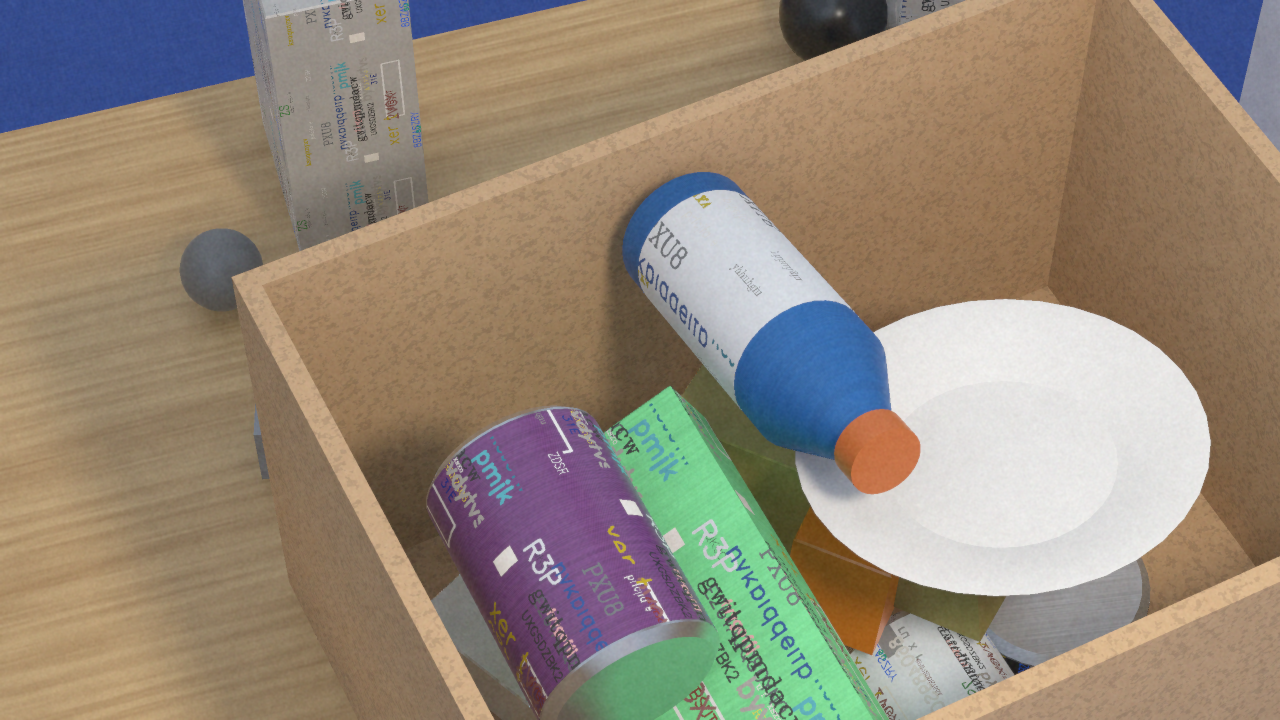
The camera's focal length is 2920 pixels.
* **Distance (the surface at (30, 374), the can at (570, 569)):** 0.4 metres
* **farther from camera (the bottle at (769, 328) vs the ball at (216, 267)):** the ball
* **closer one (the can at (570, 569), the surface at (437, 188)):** the can at (570, 569)
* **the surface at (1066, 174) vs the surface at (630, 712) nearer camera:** the surface at (630, 712)
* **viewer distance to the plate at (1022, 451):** 1.2 metres
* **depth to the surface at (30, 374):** 1.4 metres
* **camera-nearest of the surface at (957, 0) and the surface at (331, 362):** the surface at (331, 362)
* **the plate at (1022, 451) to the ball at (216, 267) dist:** 0.4 metres
